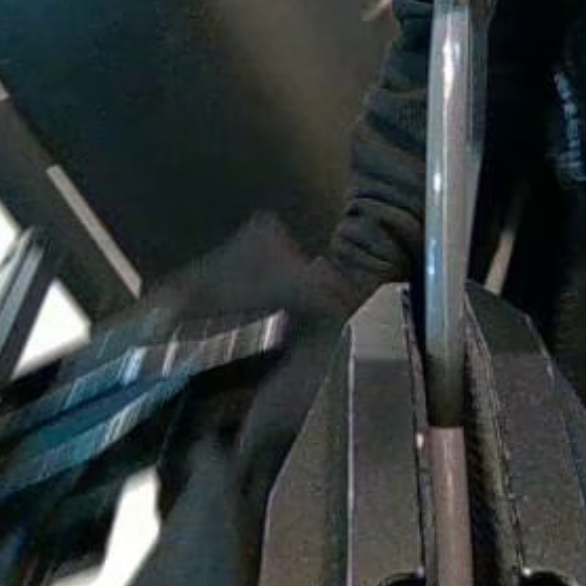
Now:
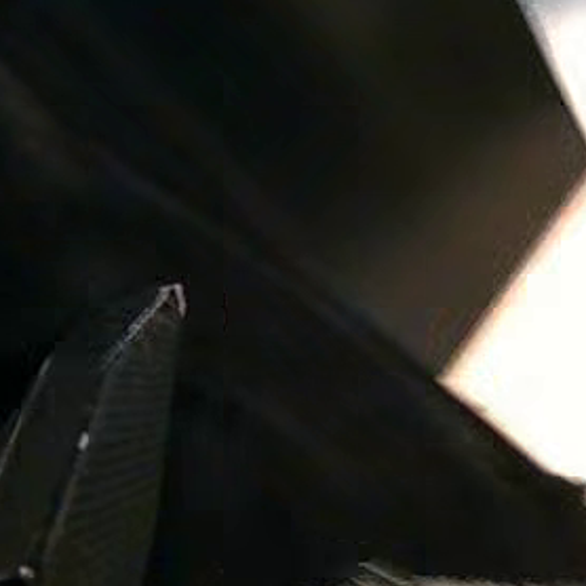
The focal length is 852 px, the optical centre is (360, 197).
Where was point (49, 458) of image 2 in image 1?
on the gripper
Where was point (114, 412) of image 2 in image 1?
on the gripper
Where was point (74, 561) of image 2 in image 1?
on the gripper
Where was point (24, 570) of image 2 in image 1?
on the gripper
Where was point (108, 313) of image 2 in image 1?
on the gripper
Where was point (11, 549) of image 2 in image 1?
on the gripper
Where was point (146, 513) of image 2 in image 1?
on the gripper
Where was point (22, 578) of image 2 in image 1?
on the gripper
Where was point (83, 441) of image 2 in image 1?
on the gripper
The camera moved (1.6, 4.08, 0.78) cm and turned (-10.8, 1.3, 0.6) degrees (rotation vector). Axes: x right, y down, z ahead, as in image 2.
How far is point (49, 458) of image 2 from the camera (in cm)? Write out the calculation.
In image 1: it moves with the camera, so can't triangulate
Estimated depth ≈ 7.6 cm
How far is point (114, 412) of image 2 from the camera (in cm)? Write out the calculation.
In image 1: it moves with the camera, so can't triangulate
Estimated depth ≈ 8.5 cm
